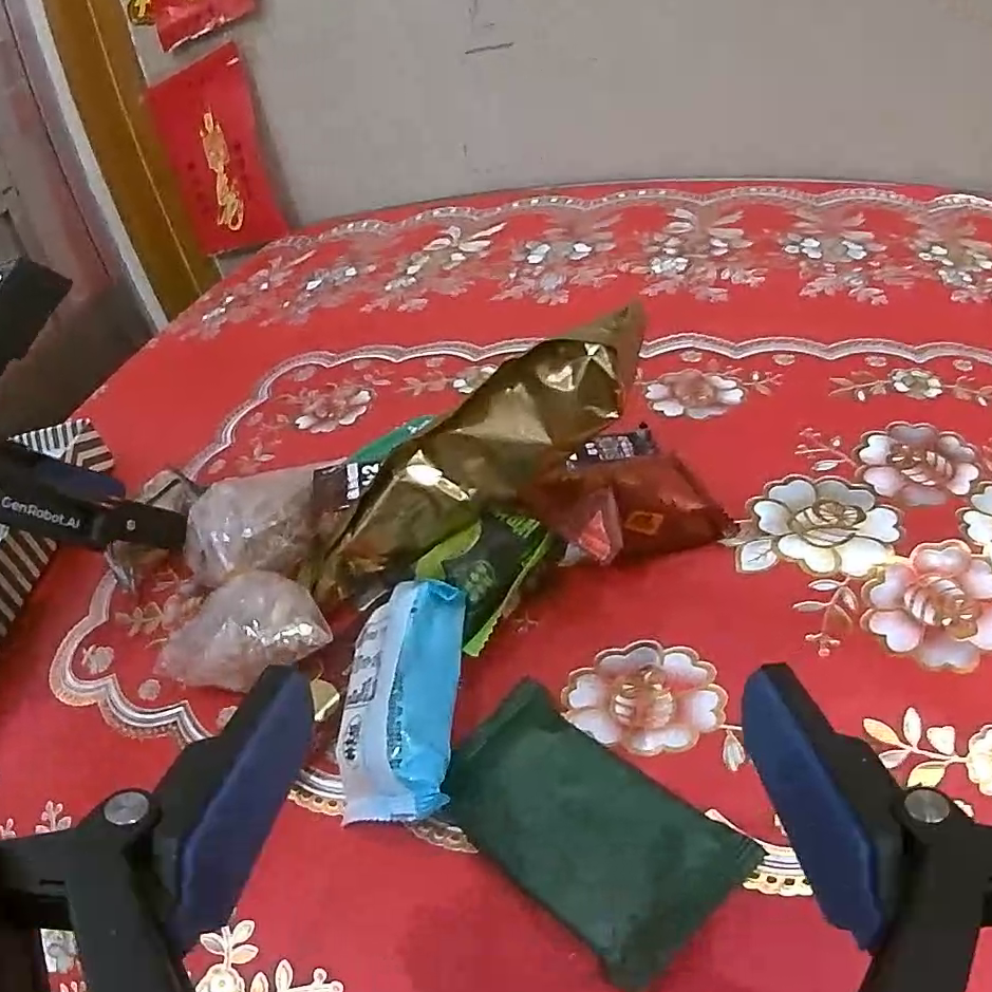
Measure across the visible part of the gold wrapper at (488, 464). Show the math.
True size ~ 3.5 cm
Edges: (449, 415), (515, 499)
Size in pixels = sqrt((515 - 449)**2 + (499 - 415)**2) = 107 px
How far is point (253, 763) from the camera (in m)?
0.08
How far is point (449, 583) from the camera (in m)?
0.20
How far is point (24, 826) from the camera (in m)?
0.19
